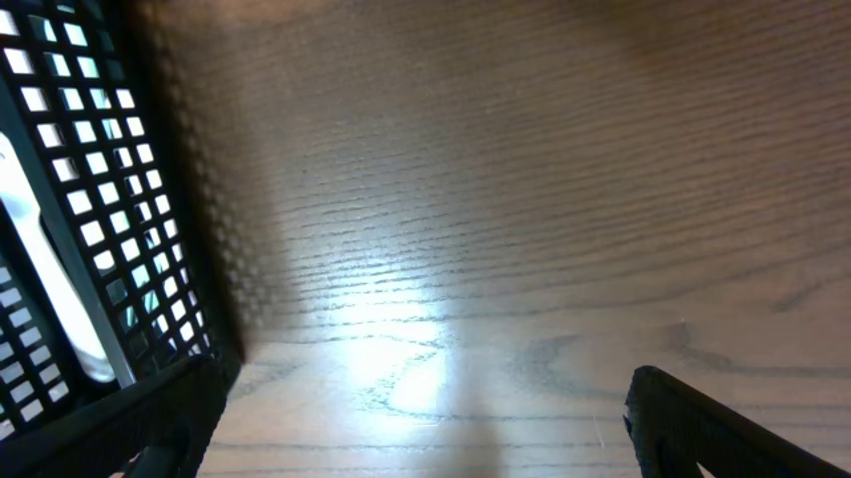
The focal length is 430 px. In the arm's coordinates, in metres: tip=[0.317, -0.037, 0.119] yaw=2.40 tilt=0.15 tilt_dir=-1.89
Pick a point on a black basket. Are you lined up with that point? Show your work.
Black basket: pixel (87, 137)
Where the gripper would land: (438, 229)
Error right in the picture ~ -0.136 m
Error up in the picture ~ 0.049 m
Picture right, in the arm's axes = (cos(yaw), sin(yaw)) = (cos(2.40), sin(2.40)) = (-0.737, 0.675)
Picture up, in the arm's axes = (-sin(yaw), cos(yaw)) = (-0.675, -0.737)
Move = error right * picture right + error up * picture up = -0.136 * (-0.737, 0.675) + 0.049 * (-0.675, -0.737) = (0.067, -0.128) m
Target = tip + move = (0.317, -0.037) + (0.067, -0.128) = (0.384, -0.165) m
Length of the move = sqrt(0.067**2 + (-0.128)**2) = 0.144 m
Lined up (within 0.02 m)? 0.144 >= 0.02, so no
